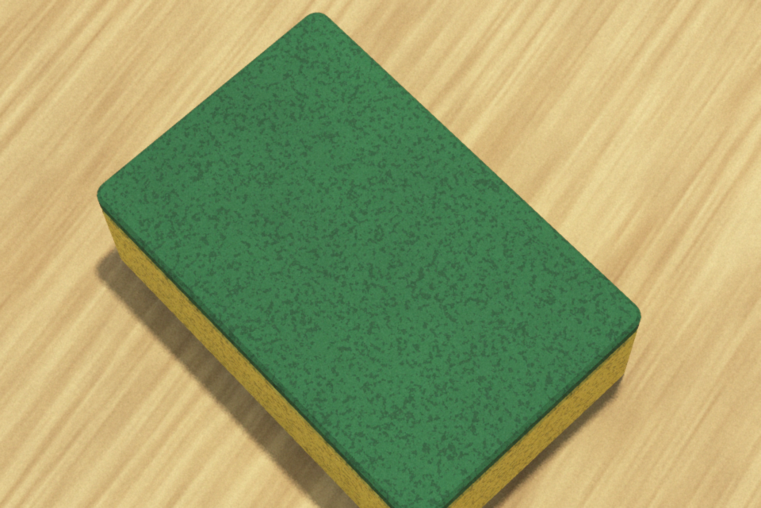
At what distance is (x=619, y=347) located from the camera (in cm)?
43.0

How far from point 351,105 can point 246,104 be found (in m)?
0.025

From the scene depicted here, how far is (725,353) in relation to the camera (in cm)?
46.0

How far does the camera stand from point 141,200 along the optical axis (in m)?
0.438

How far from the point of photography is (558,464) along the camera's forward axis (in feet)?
1.478

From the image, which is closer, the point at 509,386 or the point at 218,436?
the point at 509,386

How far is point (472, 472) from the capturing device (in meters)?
0.411

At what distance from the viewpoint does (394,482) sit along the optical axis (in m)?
0.411

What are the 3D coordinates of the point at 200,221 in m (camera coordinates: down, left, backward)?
(-0.007, 0.042, -0.435)

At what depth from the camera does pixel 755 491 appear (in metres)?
0.447

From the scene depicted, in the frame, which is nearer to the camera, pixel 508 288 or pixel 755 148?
pixel 508 288

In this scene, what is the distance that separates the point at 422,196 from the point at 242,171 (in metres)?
0.042

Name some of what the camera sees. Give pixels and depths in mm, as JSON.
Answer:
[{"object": "sponge", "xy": [369, 276], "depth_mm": 429}]

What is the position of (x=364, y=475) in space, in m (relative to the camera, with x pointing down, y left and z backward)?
(0.048, 0.004, -0.412)

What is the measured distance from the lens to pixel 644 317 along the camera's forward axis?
465 millimetres

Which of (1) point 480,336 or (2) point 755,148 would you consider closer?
(1) point 480,336

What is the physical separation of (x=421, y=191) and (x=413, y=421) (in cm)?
5.6
